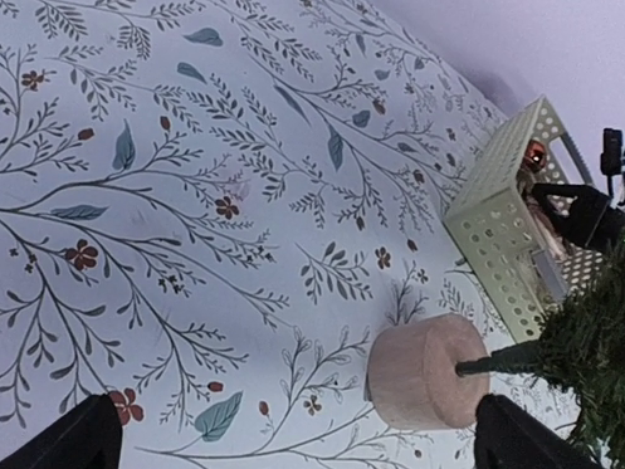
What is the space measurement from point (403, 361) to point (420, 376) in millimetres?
18

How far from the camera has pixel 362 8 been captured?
43.8 centimetres

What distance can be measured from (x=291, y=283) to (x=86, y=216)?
126mm

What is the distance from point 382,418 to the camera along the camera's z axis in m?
0.267

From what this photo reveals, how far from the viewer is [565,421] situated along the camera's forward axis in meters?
0.429

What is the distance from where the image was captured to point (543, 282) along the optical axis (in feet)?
1.127

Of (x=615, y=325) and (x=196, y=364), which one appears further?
(x=196, y=364)

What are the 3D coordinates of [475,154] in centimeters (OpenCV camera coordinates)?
(19.4, -9.3, 47.7)

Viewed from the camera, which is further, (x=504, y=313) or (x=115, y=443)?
(x=504, y=313)

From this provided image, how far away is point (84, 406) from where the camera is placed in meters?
0.083

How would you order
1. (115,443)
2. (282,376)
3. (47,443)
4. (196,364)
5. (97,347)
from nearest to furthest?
(47,443), (115,443), (97,347), (196,364), (282,376)

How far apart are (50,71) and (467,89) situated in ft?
1.640

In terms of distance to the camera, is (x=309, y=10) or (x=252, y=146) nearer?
(x=252, y=146)

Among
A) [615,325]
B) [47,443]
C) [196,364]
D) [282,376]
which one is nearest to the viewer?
[47,443]

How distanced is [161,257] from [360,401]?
154 millimetres

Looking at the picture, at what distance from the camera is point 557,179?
54.2cm

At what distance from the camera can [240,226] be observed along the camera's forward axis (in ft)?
0.826

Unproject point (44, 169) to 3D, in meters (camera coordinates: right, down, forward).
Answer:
(-0.137, -0.032, 0.189)

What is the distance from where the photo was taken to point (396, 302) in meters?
0.312

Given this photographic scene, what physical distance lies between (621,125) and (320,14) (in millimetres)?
600

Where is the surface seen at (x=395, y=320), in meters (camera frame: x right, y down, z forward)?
(0.060, 0.062, 0.304)

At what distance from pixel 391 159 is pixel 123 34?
23.9cm

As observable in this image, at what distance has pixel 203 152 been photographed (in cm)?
25.2
